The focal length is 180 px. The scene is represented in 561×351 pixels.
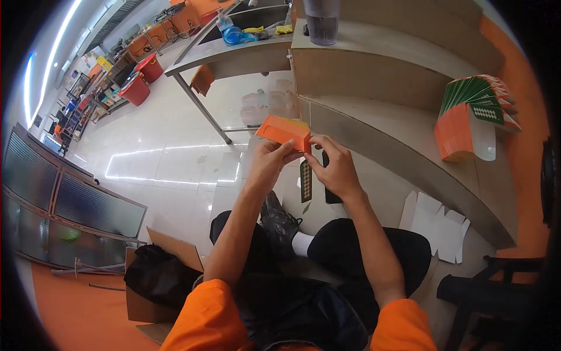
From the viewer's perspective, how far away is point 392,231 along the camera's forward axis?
0.443 meters

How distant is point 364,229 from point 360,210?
3.8 centimetres

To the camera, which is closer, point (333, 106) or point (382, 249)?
point (382, 249)

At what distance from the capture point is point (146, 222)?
1.225 m

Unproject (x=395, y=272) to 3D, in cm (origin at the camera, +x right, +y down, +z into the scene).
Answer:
(21.2, 16.8, 25.3)

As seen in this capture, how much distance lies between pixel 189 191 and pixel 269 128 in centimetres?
125.0

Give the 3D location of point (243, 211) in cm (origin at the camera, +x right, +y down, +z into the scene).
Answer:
(-6.6, 5.4, 31.6)

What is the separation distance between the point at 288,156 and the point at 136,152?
7.268ft

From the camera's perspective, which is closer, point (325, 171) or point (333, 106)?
point (325, 171)

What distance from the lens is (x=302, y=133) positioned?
34.4cm

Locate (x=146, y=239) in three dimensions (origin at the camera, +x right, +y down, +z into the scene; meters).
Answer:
(-1.204, 0.515, 1.226)

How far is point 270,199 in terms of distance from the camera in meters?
0.604

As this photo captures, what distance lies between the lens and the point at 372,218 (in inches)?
11.39

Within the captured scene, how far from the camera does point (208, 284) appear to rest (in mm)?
287

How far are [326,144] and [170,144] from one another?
1798 mm

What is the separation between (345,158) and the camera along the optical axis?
0.294 metres

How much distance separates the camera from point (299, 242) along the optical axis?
522mm

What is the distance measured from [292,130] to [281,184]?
36.8 cm

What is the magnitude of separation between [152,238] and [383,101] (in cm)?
96.7

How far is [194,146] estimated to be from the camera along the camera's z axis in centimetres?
147.8
